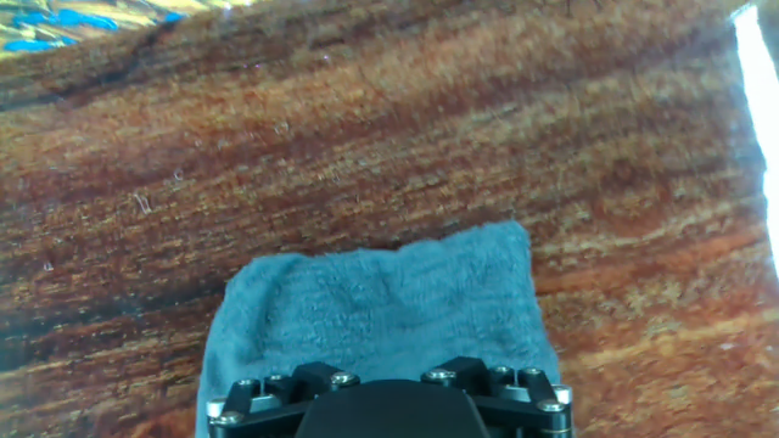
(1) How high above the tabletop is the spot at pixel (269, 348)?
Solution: 4.1cm
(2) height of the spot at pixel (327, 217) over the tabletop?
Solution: 0.0cm
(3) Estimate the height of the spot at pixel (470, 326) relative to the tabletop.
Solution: 2.7cm
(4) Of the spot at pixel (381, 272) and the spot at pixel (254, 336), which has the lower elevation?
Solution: the spot at pixel (381, 272)
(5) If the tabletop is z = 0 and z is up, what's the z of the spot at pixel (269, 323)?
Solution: 3.9cm
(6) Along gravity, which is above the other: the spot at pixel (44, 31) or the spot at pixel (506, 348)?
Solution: the spot at pixel (506, 348)
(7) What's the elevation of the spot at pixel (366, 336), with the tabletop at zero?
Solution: 2.2cm
